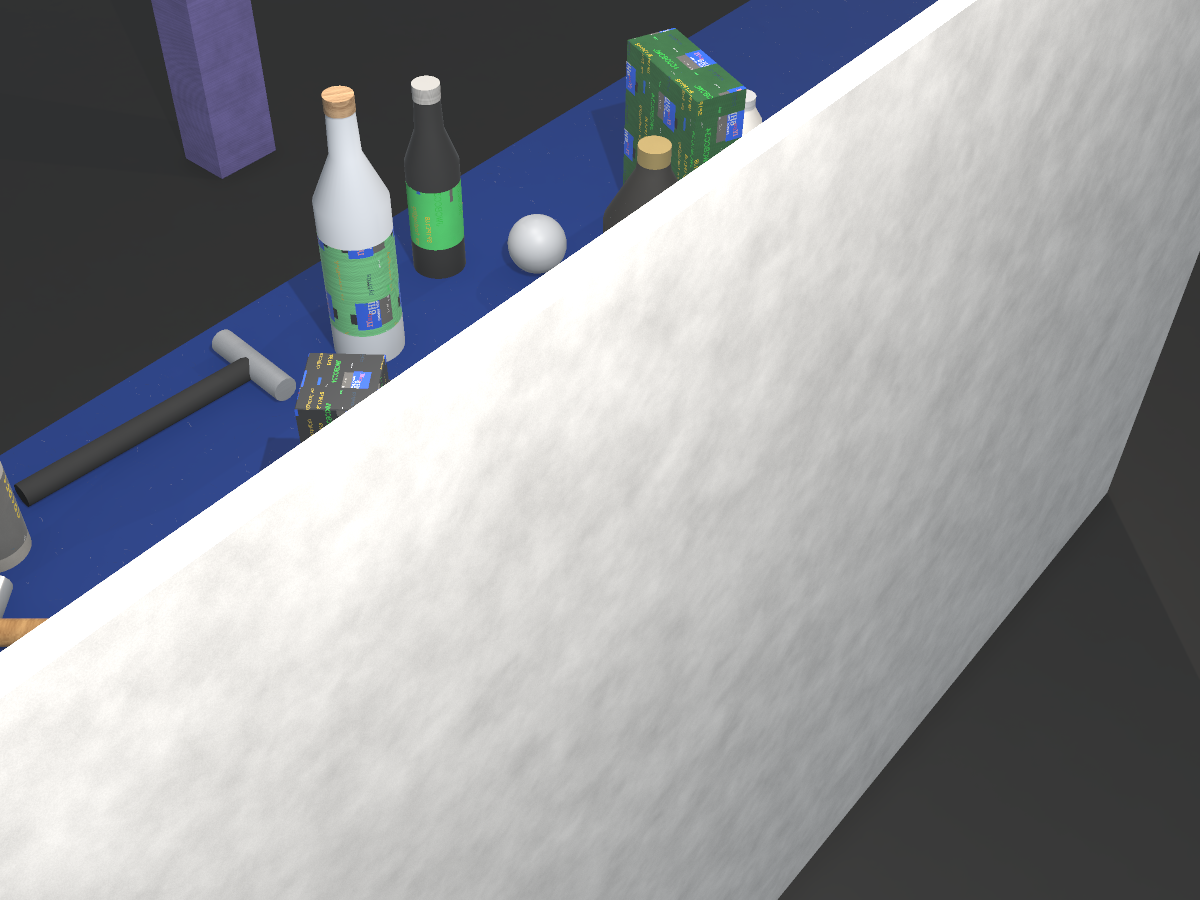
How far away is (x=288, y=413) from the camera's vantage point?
1.443 meters

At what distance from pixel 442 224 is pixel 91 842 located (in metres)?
1.001

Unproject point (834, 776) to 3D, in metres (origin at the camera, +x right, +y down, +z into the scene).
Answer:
(0.298, 0.415, 1.798)

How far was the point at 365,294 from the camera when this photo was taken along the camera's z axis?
56.37 inches

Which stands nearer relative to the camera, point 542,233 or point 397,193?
point 542,233

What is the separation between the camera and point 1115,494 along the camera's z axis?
2419mm

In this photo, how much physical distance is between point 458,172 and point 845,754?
867mm

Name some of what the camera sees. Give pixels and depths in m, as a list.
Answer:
- bottle (356, 239): 1.384 m

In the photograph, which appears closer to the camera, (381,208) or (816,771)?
(381,208)

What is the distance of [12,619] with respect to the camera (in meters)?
1.218

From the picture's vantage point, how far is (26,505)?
4.407 ft

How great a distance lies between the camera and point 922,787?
200.0cm

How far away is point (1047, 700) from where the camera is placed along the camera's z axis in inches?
83.10

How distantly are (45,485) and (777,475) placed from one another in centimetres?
69.8

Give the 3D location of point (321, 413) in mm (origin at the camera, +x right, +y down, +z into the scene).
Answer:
(-225, -29, 1143)

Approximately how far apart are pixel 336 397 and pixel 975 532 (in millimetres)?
943

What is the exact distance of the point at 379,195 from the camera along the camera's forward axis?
1377 mm

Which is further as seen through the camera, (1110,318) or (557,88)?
(557,88)
